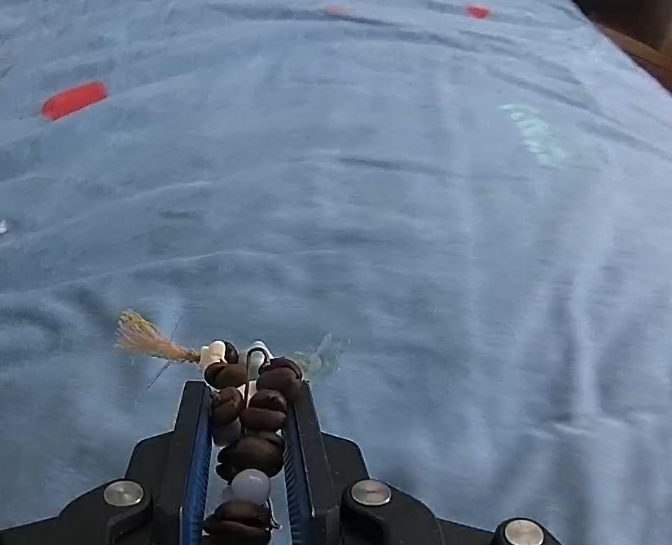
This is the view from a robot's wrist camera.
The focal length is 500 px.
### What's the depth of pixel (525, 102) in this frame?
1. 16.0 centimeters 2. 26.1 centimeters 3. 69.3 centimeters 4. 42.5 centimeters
4.

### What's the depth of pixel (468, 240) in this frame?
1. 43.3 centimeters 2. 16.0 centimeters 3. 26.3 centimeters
3.

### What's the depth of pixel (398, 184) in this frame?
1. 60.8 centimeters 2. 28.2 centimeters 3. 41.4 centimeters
2.

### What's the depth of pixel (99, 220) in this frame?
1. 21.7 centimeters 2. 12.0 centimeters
1.

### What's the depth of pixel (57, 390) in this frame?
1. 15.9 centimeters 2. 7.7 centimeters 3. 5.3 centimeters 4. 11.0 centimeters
1.

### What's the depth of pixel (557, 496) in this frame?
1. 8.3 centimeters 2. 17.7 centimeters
2.

